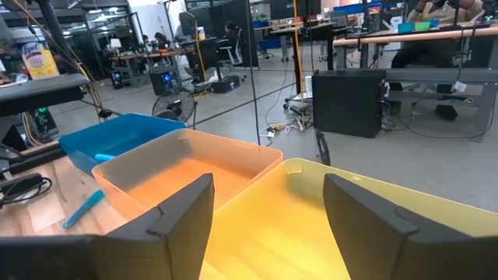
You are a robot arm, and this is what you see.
The direction the blue marker at (97, 195) must move sideways to be horizontally centred in the image is right.
The blue marker at (97, 195), compared to the translucent yellow plastic tray at (272, 242), appears on the left side in the image.
toward the blue marker at (97, 195), the camera-relative depth direction for the translucent yellow plastic tray at (272, 242): farther
In this shot, the vertical image direction of the translucent yellow plastic tray at (272, 242) with respect to the blue marker at (97, 195) is down.
